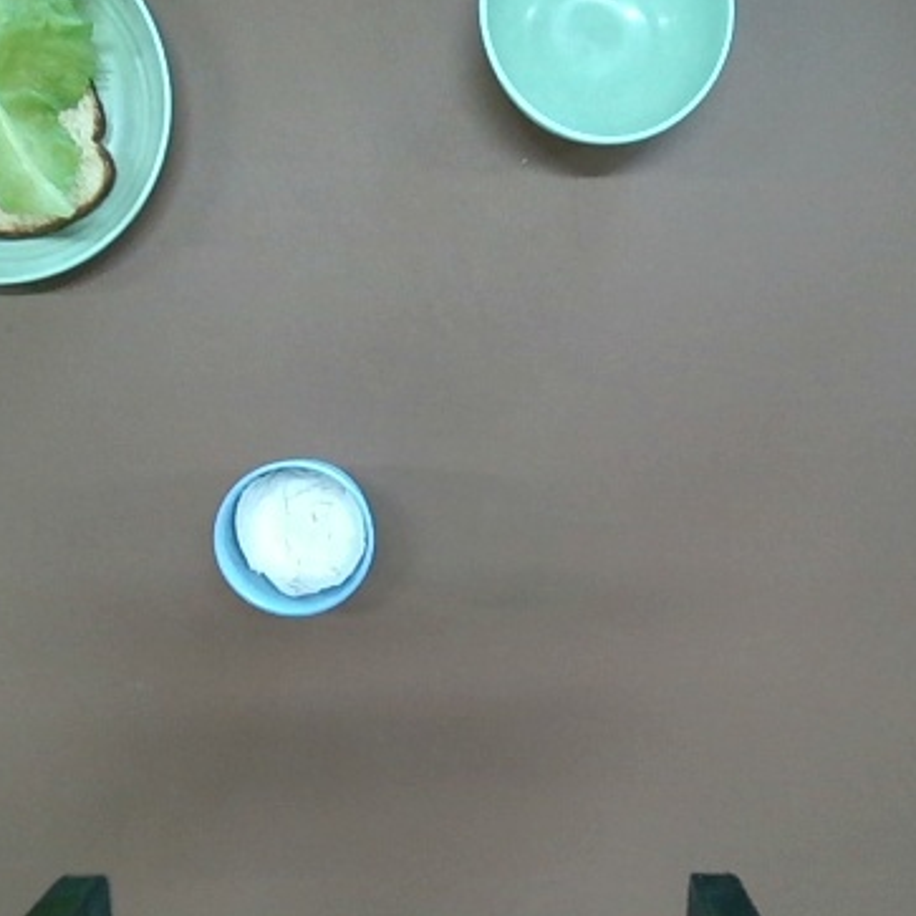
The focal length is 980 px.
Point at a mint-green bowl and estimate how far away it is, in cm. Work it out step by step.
Position in the image: (604, 3)
Opposite edges: (483, 26), (733, 26)
Apparent size = 733 - 483 = 250 px
Real size ~ 13.2 cm
Distance = focal length * real size / apparent size = 980 * 13.2 / 250 = 51.7 cm
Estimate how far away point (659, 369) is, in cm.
58.8
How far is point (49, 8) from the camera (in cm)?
50.0
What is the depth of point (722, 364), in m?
0.590
